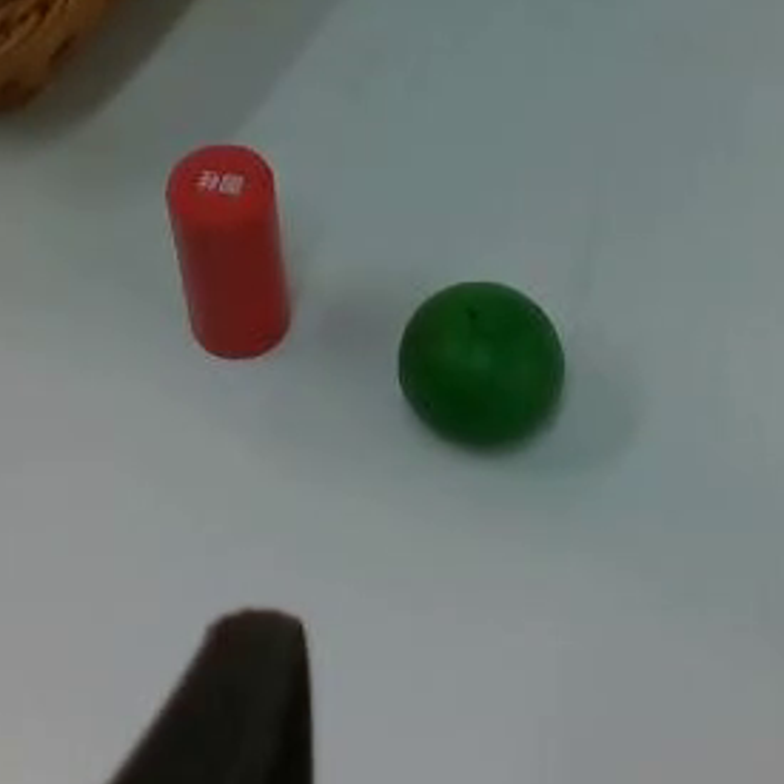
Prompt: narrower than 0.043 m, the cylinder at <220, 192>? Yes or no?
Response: yes

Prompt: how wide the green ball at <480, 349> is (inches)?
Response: 1.6 in

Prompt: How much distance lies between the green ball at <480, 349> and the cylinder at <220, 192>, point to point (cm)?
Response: 7.7 cm

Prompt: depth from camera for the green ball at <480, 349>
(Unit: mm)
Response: 439 mm

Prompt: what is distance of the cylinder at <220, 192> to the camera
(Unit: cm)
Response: 44.4 cm

